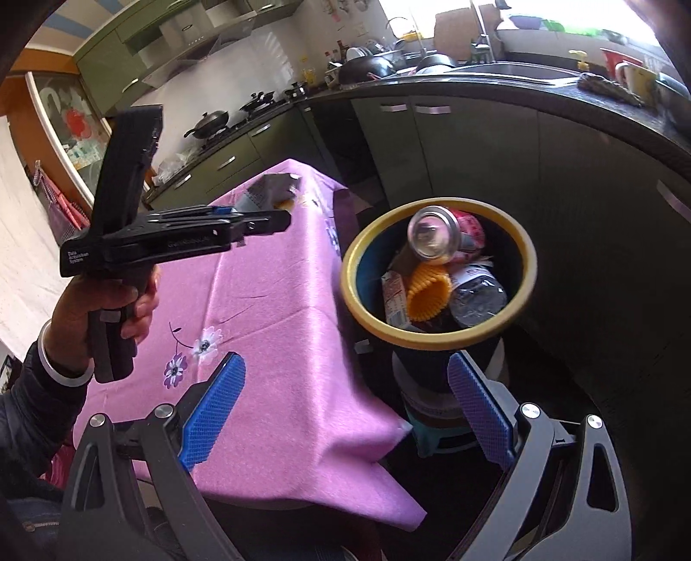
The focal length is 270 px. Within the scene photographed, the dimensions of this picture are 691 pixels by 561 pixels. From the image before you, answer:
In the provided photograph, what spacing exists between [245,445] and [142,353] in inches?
10.56

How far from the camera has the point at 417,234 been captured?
28.3cm

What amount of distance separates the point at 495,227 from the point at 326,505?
34.7cm

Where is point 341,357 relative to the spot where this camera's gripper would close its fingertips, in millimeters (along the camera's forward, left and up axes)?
(110, 2, -31)

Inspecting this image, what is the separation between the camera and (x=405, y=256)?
1.052 ft

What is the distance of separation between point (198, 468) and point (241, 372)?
6.16 inches

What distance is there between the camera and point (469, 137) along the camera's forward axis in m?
0.493

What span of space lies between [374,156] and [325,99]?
1.358 ft

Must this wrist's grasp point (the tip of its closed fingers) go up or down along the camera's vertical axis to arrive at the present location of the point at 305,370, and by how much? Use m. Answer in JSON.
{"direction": "down", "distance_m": 0.031}

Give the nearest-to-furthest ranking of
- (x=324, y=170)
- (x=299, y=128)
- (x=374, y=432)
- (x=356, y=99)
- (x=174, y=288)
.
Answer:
(x=374, y=432)
(x=174, y=288)
(x=356, y=99)
(x=299, y=128)
(x=324, y=170)

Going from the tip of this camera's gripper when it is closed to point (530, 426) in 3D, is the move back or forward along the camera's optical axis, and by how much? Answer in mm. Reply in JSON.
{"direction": "back", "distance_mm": 73}

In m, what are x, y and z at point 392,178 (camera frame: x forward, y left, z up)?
(1.017, -0.205, 0.434)

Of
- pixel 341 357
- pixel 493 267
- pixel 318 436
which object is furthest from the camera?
pixel 493 267

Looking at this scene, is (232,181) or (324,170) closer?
(232,181)

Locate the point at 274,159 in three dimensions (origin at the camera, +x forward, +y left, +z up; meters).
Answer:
(1.695, 0.485, 0.889)

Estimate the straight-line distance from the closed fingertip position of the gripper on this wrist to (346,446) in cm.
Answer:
9.6

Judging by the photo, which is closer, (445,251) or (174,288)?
(445,251)

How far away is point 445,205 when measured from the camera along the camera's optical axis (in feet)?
1.137

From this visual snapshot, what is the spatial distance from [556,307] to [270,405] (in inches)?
26.40

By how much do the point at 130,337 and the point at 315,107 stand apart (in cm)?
150.0

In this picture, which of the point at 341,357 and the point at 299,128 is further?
the point at 299,128

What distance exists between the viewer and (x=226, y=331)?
26.7cm

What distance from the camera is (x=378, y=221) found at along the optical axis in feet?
1.207

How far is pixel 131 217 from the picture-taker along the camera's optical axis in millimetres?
124

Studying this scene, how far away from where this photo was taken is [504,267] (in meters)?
0.289

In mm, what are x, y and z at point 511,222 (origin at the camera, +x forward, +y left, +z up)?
(274, -208, 77)

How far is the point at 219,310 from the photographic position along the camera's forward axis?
0.296 metres
